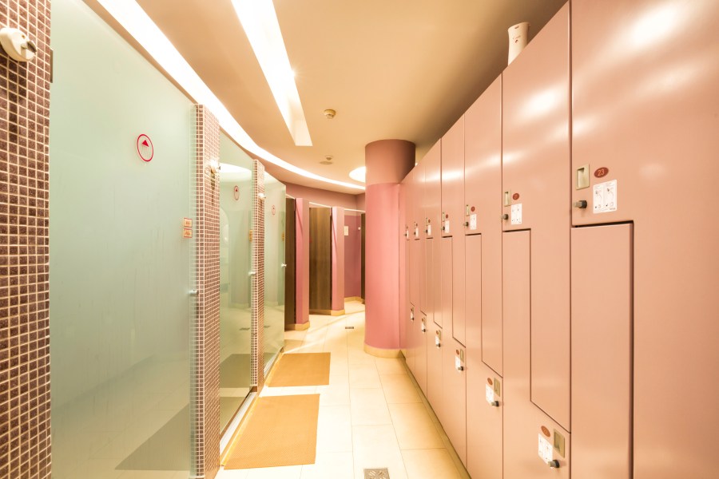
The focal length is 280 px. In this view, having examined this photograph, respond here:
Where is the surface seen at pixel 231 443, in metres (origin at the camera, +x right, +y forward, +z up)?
(-0.99, 2.19, -1.57)

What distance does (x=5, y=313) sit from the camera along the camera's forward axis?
749mm

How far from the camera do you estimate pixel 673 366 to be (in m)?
0.69

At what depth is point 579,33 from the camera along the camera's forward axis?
0.95 m

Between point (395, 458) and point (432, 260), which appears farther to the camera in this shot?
point (432, 260)

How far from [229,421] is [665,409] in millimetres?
2652

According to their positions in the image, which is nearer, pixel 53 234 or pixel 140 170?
pixel 53 234

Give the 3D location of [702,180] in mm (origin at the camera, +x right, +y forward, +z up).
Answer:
(765, 635, 131)

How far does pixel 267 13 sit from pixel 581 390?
8.89 ft

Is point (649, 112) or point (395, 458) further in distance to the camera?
point (395, 458)

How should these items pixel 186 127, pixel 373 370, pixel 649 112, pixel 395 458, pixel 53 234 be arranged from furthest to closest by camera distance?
pixel 373 370 > pixel 395 458 > pixel 186 127 > pixel 53 234 > pixel 649 112

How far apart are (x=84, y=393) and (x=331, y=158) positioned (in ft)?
13.7

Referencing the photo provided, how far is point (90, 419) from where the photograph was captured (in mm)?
1054

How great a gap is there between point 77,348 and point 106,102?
3.02 ft

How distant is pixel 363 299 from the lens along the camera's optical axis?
24.4ft

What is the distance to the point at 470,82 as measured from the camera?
2467 mm

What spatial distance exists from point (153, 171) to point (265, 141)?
2.80 meters

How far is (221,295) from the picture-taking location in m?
2.08

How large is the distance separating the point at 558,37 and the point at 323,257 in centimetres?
532

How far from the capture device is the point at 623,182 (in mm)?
811

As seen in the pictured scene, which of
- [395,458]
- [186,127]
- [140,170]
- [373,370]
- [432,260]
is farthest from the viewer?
[373,370]

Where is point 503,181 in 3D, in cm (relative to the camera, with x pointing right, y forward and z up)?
(71, 140, 29)

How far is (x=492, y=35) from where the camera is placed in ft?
6.18
